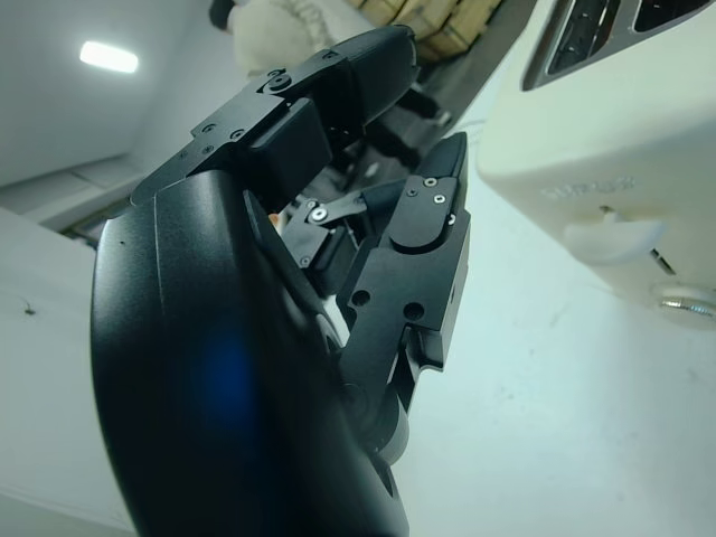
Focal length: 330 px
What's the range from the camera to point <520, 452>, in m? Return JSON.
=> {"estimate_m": 0.234}
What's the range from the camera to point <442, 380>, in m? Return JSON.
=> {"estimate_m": 0.315}
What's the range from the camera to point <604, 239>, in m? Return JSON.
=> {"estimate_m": 0.144}
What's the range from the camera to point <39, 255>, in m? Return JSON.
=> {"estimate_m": 2.504}
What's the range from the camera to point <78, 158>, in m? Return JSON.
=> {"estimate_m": 3.241}
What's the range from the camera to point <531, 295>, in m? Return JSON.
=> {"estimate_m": 0.282}
